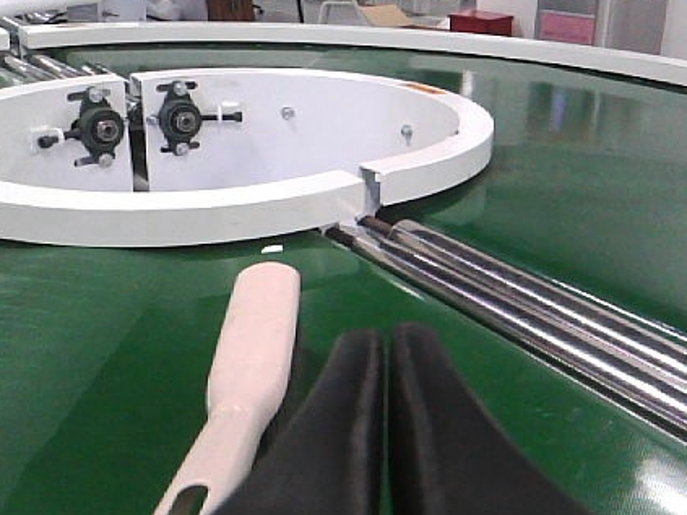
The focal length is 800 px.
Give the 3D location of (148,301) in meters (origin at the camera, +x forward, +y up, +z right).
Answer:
(0.565, -0.029, -0.134)

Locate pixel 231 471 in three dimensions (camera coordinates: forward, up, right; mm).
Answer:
(287, -73, -38)

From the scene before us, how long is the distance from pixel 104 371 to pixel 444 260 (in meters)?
0.272

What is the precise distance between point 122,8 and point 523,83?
1.133m

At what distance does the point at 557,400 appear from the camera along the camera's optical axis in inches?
18.05

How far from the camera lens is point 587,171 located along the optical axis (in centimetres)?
86.5

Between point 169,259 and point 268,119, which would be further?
point 268,119

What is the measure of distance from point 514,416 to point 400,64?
1.153m

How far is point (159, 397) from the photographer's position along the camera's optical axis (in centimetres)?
46.2

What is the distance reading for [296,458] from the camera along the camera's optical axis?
8.4cm

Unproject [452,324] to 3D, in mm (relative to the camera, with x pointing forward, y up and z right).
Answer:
(542, -45, 73)

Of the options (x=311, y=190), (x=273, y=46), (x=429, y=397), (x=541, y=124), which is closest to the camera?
(x=429, y=397)

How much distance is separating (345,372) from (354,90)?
1.058 m

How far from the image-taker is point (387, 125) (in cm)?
110.3

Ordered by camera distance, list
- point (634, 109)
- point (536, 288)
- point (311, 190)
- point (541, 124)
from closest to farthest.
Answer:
point (536, 288) < point (311, 190) < point (541, 124) < point (634, 109)

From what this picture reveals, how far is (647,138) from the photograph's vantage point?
0.999m

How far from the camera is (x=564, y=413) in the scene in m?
0.447

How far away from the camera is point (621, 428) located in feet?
1.430

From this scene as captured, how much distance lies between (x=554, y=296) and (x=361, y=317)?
5.69 inches

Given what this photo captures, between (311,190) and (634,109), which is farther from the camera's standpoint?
(634,109)

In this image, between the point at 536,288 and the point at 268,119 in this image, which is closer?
the point at 536,288

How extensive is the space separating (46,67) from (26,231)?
2.700 ft

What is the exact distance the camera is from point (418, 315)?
0.552 meters
